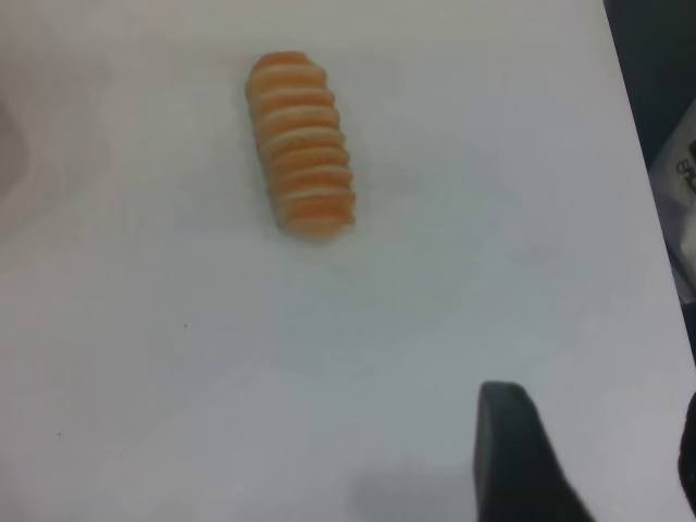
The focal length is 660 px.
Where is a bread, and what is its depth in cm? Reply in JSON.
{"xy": [301, 187], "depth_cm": 45.3}
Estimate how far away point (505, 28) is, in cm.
55.6
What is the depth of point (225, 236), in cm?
48.1
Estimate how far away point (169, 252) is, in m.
0.474
